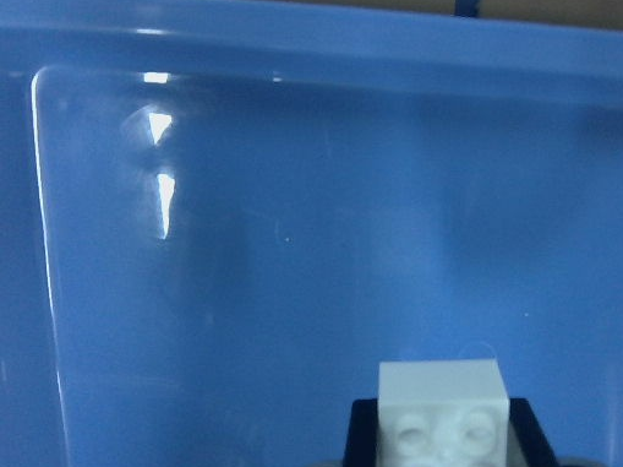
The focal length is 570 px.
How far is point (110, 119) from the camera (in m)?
0.20
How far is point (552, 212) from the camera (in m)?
0.22
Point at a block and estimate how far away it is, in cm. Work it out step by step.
Pixel: (442, 408)
Endpoints: (380, 435), (506, 435)
Size in pixels = 506 - 380 = 126 px
Physical size ≈ 3.1 cm
Distance from the camera = focal length * physical size / size in pixels = 570 * 3.1 / 126 = 14.0 cm
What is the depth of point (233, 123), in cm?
20.6
